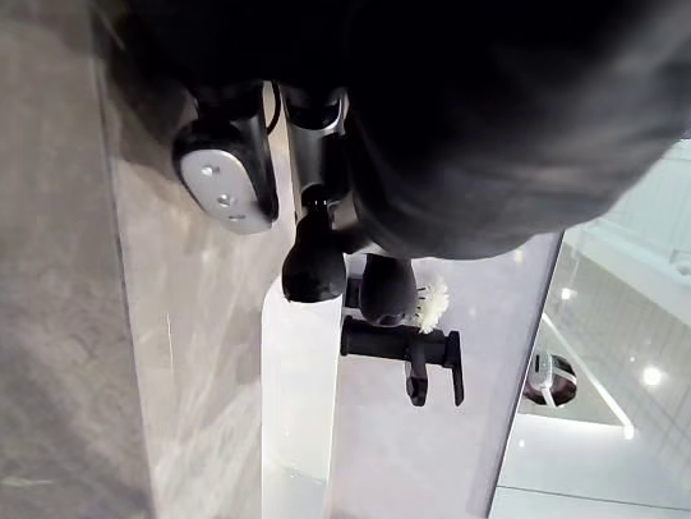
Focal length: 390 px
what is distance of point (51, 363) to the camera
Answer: 8.1 centimetres
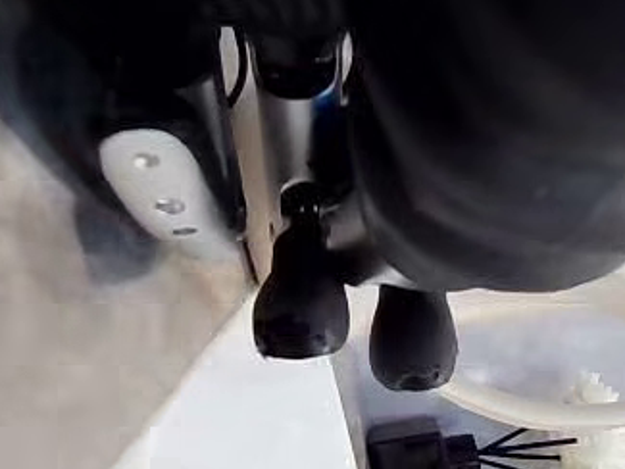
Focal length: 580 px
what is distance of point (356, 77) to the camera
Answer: 6.9 centimetres
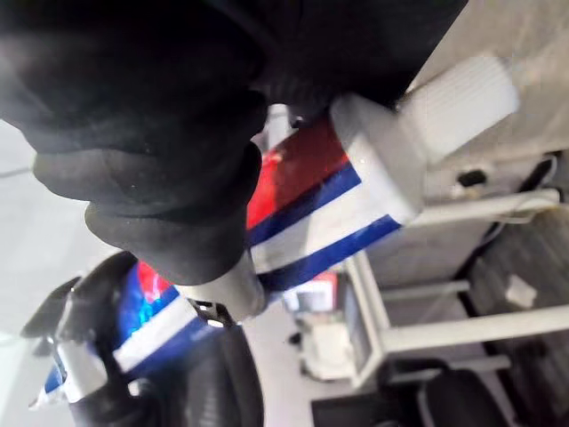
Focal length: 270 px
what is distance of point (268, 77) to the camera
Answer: 6.7 centimetres
